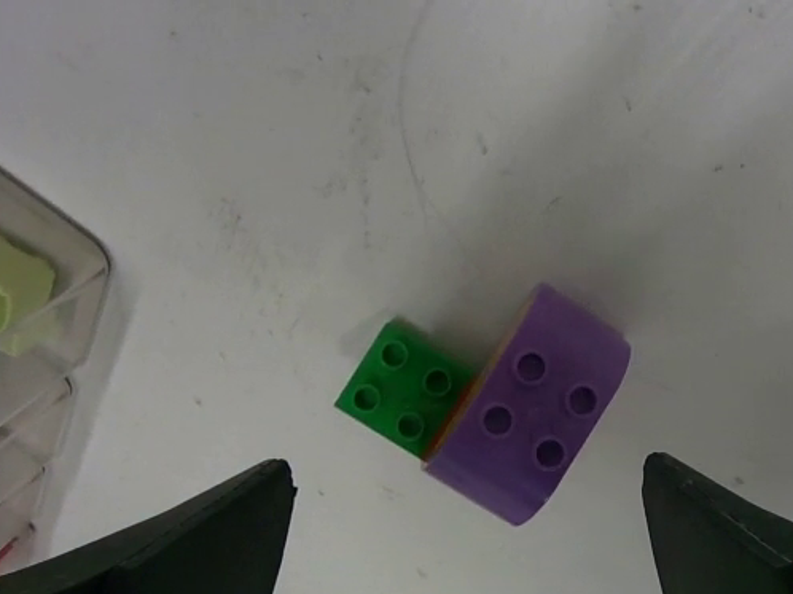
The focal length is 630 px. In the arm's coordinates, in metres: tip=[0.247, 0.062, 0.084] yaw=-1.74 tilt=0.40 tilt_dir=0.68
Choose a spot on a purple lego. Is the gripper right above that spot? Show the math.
Purple lego: pixel (529, 413)
Going straight down, the gripper lands at: (489, 422)
Offset right in the image ≈ 0.009 m
Offset up in the image ≈ 0.002 m
Image right, in the arm's axes = (cos(yaw), sin(yaw)) = (cos(-1.74), sin(-1.74)) = (-0.168, -0.986)
Image up, in the arm's axes = (-sin(yaw), cos(yaw)) = (0.986, -0.168)
Move = offset right × image right + offset up × image up = 0.009 × (-0.168, -0.986) + 0.002 × (0.986, -0.168) = (0.000, -0.009) m
Target = tip + move = (0.247, 0.062) + (0.000, -0.009) = (0.247, 0.053) m
Length of the move = √(0.000² + (-0.009)²) = 0.009 m
Lined up (within 0.02 m)? 0.009 < 0.02, so yes
